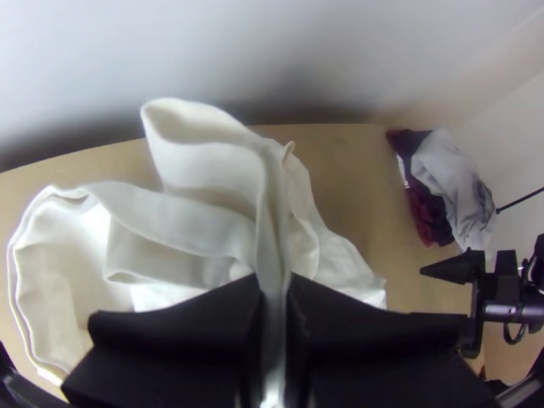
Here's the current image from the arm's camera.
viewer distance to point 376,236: 16.5 inches
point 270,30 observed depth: 13.4 inches
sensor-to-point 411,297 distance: 16.1 inches
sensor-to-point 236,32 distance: 12.7 inches
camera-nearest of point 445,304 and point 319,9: point 319,9
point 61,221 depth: 8.4 inches
